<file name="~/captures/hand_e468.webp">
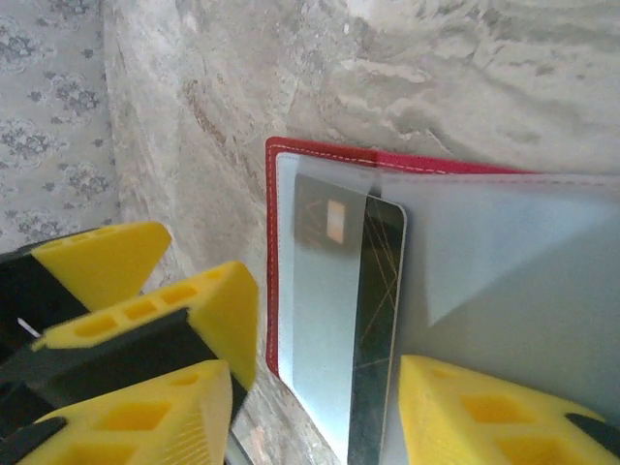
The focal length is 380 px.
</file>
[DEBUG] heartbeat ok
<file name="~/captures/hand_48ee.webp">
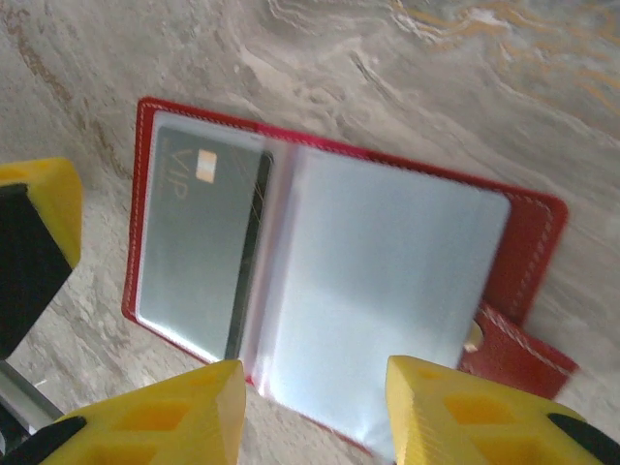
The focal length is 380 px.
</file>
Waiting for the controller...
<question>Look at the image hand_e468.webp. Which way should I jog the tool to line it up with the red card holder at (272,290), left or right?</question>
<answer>left</answer>
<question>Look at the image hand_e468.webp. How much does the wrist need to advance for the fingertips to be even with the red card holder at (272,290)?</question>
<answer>approx. 7.0 cm</answer>
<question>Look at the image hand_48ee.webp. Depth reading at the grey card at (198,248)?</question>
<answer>approx. 15.0 cm</answer>
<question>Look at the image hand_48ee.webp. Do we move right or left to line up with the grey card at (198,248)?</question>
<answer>left</answer>
